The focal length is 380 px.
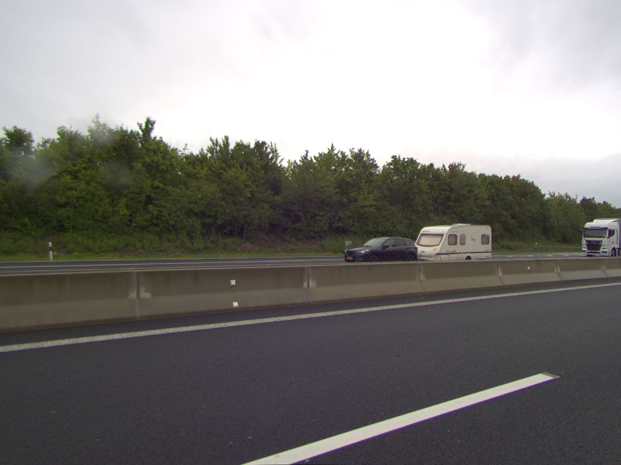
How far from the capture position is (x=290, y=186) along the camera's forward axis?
3833 centimetres

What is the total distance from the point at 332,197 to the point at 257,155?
10.1 metres

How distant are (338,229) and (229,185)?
1365 centimetres

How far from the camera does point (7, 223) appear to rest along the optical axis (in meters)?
25.0

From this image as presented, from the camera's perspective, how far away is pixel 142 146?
3281 centimetres

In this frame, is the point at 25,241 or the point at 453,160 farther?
the point at 453,160

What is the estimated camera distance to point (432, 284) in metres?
10.5

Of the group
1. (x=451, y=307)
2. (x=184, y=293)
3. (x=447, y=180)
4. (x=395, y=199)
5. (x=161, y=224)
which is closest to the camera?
(x=184, y=293)

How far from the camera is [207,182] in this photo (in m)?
34.7

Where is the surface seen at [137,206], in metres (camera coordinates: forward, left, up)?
(29.80, 13.62, 1.95)

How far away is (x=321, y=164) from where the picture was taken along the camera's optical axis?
41.6m

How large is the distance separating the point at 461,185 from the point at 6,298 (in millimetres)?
61415

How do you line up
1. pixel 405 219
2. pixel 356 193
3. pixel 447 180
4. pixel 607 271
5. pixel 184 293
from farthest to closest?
pixel 447 180
pixel 405 219
pixel 356 193
pixel 607 271
pixel 184 293

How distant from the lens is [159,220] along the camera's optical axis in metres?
30.2

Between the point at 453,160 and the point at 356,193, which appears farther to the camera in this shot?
the point at 453,160

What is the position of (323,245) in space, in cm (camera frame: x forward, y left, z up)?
(3814, -131, -129)

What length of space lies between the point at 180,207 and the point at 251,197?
25.4ft

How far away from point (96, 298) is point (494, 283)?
1076 centimetres

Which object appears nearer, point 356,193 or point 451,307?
point 451,307

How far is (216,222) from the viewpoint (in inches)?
1312

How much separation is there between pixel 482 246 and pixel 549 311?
1812 centimetres

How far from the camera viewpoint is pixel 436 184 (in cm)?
5923

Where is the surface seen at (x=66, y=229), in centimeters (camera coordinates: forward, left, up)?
(2638, 1706, 20)
